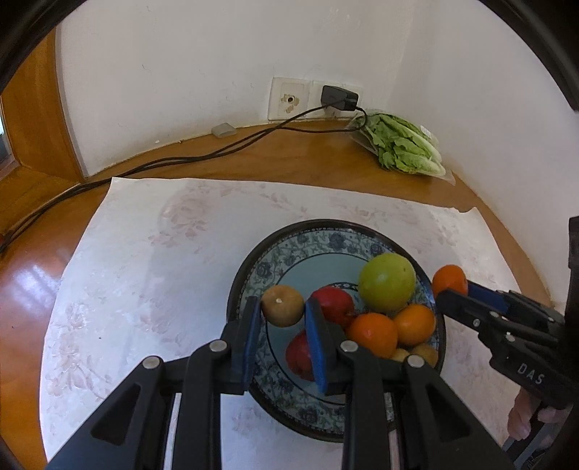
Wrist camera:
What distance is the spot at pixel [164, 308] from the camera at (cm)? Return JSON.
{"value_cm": 14.2}
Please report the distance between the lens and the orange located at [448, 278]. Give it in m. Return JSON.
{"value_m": 0.127}
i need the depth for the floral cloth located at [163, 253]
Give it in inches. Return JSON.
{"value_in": 6.7}
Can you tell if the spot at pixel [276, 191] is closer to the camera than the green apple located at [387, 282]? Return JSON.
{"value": false}
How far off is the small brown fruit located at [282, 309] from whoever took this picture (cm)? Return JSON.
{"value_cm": 11.3}
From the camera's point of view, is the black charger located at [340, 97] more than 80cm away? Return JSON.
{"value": false}
